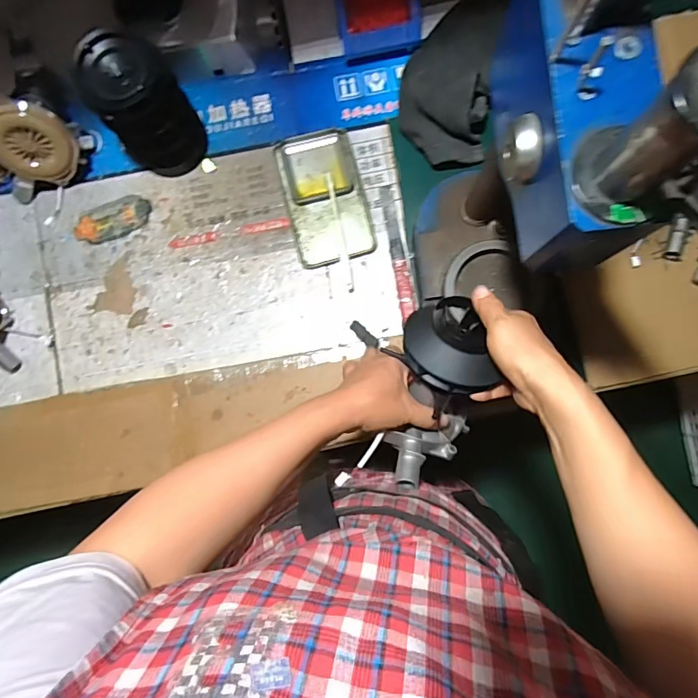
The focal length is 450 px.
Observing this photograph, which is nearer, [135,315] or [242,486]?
[242,486]

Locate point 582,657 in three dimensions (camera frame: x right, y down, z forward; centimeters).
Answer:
(11.1, 14.7, 20.4)

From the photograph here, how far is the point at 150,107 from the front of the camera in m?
0.559

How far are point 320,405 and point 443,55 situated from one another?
0.569 m

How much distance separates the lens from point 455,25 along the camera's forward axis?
0.682 metres

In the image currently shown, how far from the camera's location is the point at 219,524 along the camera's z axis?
1.136ft

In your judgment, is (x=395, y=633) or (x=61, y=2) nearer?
(x=395, y=633)

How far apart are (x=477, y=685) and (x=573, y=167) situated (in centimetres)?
28.7

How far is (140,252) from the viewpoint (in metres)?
0.718

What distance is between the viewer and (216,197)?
0.707 meters

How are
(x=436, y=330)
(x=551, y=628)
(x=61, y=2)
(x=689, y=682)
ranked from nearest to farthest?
(x=551, y=628) < (x=689, y=682) < (x=436, y=330) < (x=61, y=2)

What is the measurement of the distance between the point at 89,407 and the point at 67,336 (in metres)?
0.118

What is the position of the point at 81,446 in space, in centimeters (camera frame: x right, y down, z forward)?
(-41.4, 15.2, 70.0)

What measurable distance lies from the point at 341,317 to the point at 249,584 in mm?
479

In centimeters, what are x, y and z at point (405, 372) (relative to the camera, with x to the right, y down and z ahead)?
(5.9, 2.5, 46.1)

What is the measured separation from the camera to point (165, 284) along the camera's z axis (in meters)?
0.707

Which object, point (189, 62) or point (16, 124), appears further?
point (189, 62)

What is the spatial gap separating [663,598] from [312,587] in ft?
0.770

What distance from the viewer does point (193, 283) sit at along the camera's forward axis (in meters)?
0.699

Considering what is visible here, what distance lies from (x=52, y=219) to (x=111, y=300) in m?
0.169

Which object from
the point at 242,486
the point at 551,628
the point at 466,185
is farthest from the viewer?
the point at 466,185

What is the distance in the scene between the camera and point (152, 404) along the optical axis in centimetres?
68.4

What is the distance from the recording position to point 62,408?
711mm
